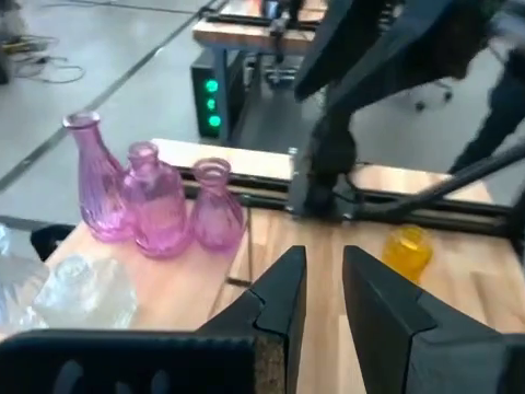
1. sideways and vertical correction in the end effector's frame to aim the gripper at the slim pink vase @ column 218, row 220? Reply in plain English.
To line the gripper up with the slim pink vase @ column 218, row 220 in its own frame, it should move 95 mm left and 96 mm down.
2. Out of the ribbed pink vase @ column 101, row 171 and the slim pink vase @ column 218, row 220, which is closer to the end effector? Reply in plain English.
For the ribbed pink vase @ column 101, row 171 versus the slim pink vase @ column 218, row 220, the item nearer the tool tip is the slim pink vase.
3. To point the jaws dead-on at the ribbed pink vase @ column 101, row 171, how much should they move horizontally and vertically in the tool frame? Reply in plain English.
The sideways and vertical offset from the gripper's axis to the ribbed pink vase @ column 101, row 171 is 216 mm left and 43 mm down.
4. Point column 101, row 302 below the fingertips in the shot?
Yes.
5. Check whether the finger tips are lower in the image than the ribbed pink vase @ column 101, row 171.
Yes.
